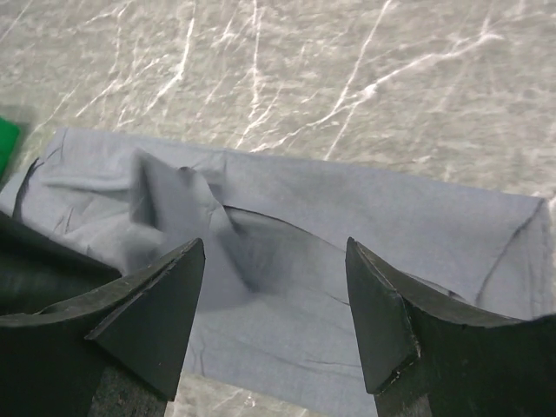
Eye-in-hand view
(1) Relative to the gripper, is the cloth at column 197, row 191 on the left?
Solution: yes
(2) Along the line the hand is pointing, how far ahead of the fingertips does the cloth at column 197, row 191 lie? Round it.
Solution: 18 cm ahead.
